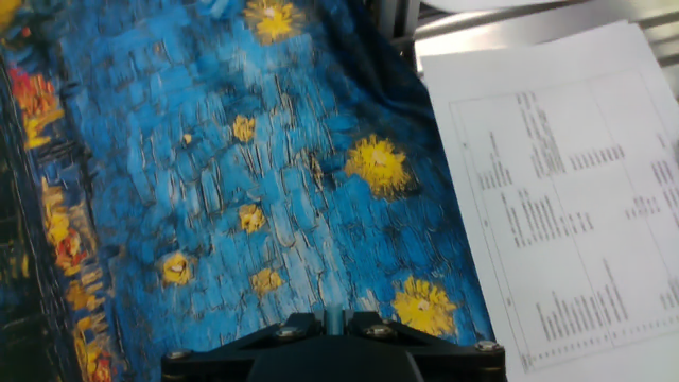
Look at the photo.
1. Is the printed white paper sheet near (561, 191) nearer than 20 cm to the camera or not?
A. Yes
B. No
B.
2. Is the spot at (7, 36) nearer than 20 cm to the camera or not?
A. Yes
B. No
B.
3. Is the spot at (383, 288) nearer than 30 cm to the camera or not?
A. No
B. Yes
A.
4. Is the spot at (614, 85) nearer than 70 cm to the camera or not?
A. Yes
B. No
A.
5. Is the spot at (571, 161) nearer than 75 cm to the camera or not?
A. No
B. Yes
B.
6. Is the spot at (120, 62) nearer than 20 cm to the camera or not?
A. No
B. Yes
A.
